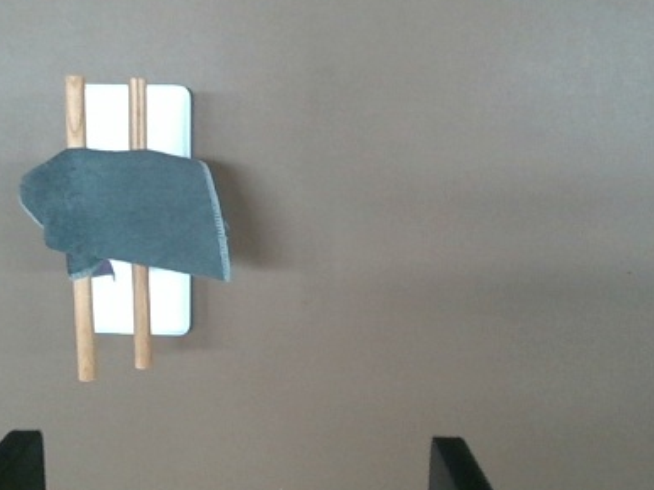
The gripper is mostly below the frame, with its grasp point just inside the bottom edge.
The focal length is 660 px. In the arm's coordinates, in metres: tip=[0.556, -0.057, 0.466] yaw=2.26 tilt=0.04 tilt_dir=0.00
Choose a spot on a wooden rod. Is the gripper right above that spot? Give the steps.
Wooden rod: at (75, 83)
Where the gripper would land: (281, 233)
Offset right in the picture ≈ -0.151 m
Offset up in the picture ≈ 0.133 m
Picture right, in the arm's axes = (cos(yaw), sin(yaw)) = (cos(2.26), sin(2.26)) = (-0.636, 0.772)
Picture up, in the arm's axes = (-sin(yaw), cos(yaw)) = (-0.772, -0.636)
Move = offset right · picture right + offset up · picture up = -0.151 · (-0.636, 0.772) + 0.133 · (-0.772, -0.636) = (-0.007, -0.201) m
Goal = tip + move = (0.556, -0.057) + (-0.007, -0.201) = (0.549, -0.258) m
Distance to move = √((-0.007)² + (-0.201)²) = 0.201 m
Lined up (within 0.02 m)? 0.201 ≥ 0.02, so no
